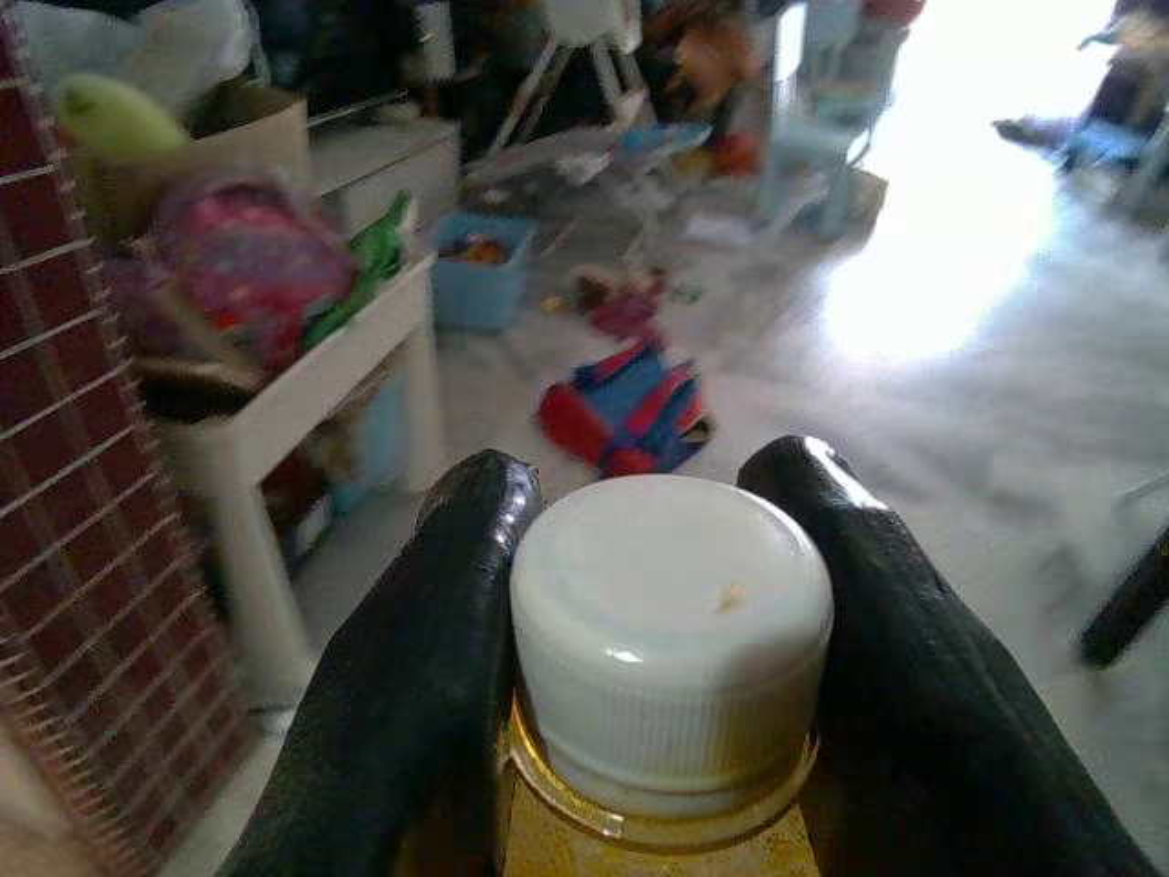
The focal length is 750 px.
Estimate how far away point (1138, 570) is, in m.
0.92
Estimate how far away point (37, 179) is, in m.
0.44
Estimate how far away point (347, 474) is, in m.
1.01
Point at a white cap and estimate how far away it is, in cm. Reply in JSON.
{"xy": [671, 598], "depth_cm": 6.0}
